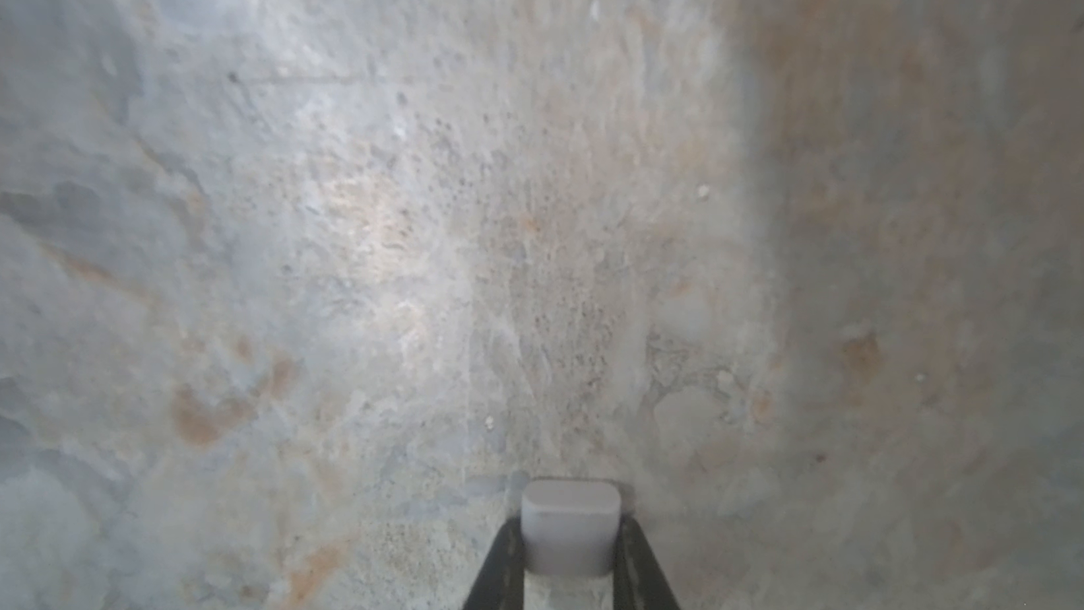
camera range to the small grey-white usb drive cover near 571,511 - 3 in
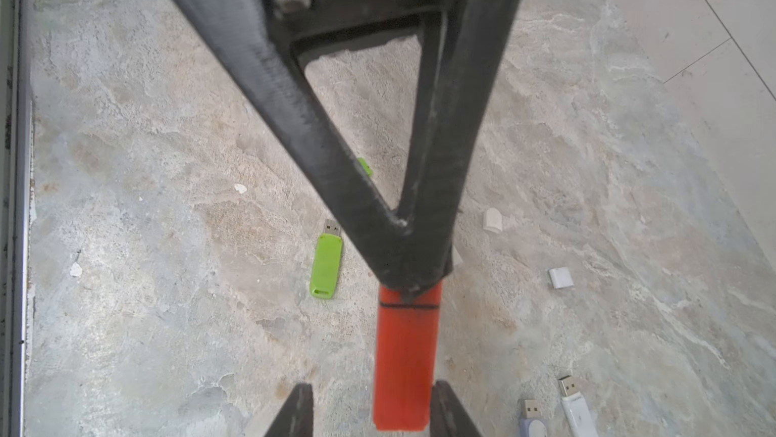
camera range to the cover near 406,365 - 4 in
